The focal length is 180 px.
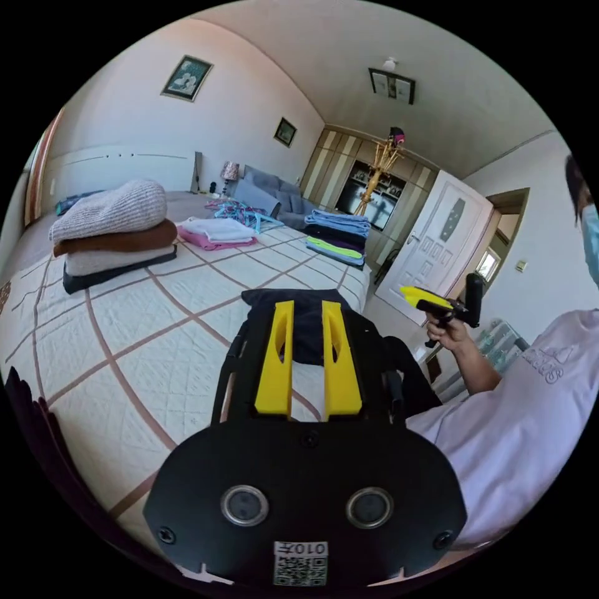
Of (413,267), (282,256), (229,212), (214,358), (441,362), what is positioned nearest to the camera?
(214,358)

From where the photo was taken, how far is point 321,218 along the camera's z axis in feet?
3.477

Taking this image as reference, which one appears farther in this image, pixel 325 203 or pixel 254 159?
pixel 325 203

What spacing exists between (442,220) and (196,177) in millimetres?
3590

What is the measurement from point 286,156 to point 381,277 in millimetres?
3324

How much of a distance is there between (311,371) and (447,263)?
288.4 centimetres

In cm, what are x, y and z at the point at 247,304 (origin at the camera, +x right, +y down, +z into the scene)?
(-14.8, -0.3, 46.6)

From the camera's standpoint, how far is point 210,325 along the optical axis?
0.364 m

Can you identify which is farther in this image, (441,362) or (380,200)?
(380,200)

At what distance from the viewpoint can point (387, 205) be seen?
140.09 inches

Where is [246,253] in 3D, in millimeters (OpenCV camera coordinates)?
(-247, -233, 749)

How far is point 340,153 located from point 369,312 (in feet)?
13.177

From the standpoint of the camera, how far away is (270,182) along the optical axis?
2772mm

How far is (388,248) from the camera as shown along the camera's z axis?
3.841m

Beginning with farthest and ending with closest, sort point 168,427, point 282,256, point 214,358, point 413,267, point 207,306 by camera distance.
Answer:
point 413,267 → point 282,256 → point 207,306 → point 214,358 → point 168,427

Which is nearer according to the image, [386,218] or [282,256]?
[282,256]

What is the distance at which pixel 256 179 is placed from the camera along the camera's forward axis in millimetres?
2446

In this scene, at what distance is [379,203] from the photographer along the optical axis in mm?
3623

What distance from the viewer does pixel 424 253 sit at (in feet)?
7.256

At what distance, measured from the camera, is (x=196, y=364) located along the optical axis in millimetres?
279

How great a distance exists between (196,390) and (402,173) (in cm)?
503.6

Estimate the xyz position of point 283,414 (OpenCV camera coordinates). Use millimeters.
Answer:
(-7, 43, 61)

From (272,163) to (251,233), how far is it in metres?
3.246
